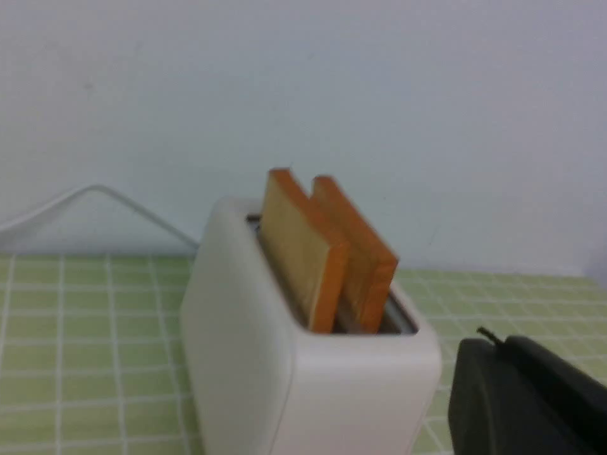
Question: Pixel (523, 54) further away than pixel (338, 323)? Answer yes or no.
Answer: yes

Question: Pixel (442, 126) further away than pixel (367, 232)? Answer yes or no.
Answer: yes

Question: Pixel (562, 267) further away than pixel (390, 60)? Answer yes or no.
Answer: yes

